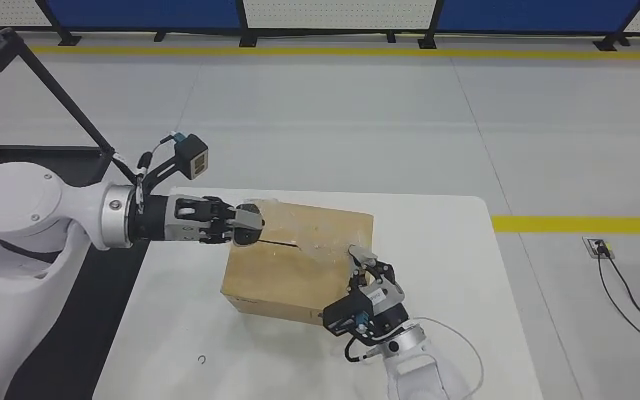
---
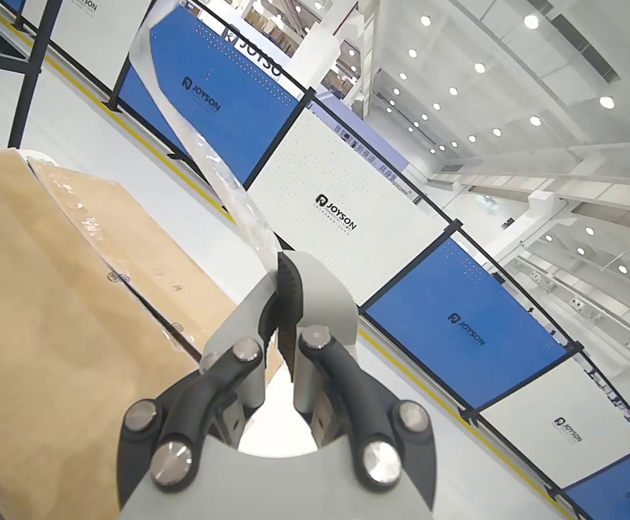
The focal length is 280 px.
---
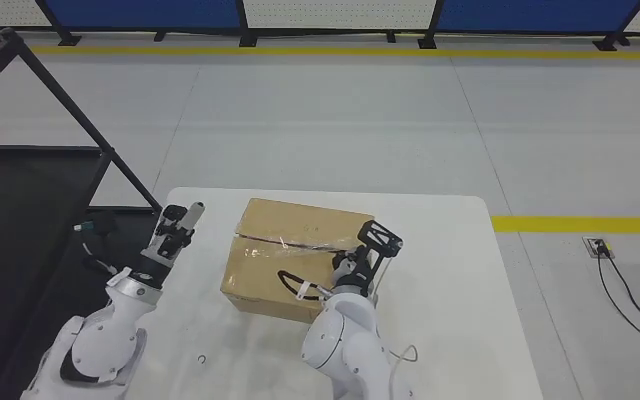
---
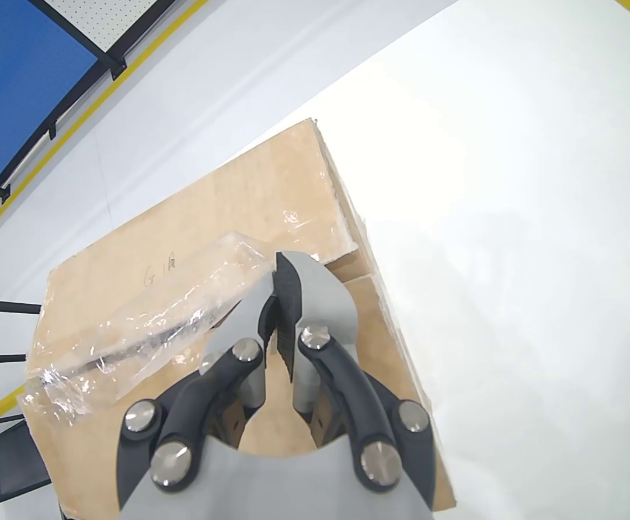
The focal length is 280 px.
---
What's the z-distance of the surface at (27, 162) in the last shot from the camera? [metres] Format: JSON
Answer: {"result_m": 1.96}
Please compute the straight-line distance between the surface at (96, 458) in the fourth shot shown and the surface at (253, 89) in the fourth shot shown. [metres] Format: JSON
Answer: {"result_m": 1.47}
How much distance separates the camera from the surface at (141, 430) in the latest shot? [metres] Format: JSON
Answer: {"result_m": 0.06}
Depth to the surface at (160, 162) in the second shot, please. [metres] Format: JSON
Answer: {"result_m": 2.17}
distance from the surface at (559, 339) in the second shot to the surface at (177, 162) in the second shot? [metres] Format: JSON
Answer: {"result_m": 3.58}
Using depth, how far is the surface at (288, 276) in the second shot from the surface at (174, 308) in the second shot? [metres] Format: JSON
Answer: {"result_m": 0.17}
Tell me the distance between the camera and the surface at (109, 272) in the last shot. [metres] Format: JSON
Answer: {"result_m": 0.22}
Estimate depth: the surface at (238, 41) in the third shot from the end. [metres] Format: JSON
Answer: {"result_m": 2.15}
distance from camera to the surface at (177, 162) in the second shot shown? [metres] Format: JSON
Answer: {"result_m": 2.41}
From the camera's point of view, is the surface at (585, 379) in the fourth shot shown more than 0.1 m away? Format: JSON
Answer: {"result": true}
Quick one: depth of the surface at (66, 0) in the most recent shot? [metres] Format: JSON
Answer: {"result_m": 1.33}
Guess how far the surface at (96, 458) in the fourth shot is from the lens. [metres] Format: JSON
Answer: {"result_m": 0.17}
